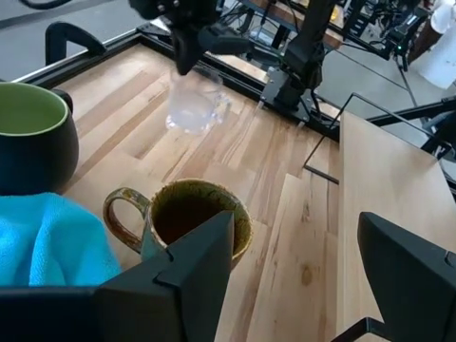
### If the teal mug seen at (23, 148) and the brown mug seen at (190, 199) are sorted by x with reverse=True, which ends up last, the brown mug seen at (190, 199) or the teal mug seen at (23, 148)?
the teal mug

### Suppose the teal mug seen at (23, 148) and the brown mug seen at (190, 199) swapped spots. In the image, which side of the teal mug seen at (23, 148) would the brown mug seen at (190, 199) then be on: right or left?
left

